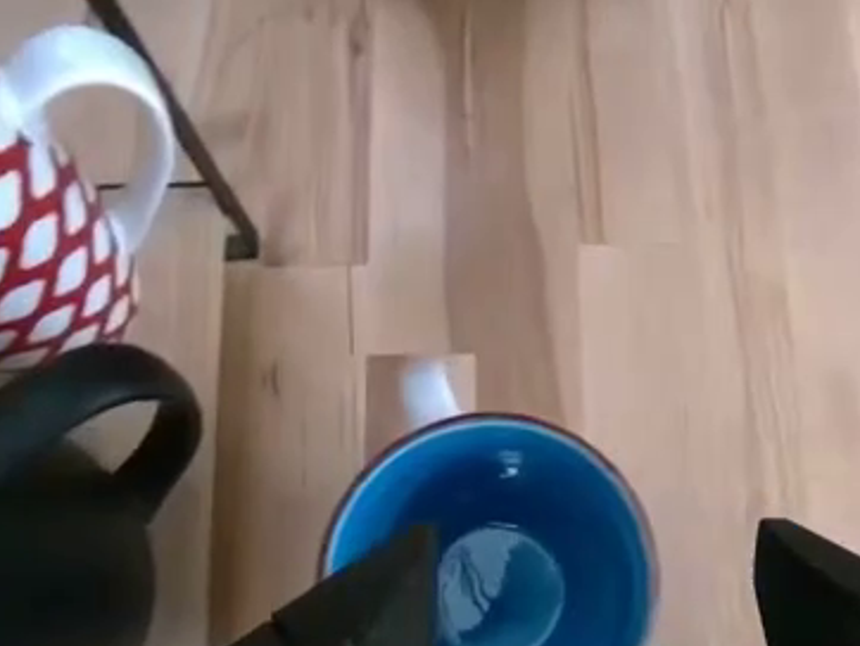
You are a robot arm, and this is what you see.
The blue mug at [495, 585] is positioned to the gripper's left.
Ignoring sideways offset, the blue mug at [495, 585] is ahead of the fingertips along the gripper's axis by 15.2 cm.
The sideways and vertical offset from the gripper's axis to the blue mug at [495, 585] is 2.5 cm to the left and 10.1 cm down.
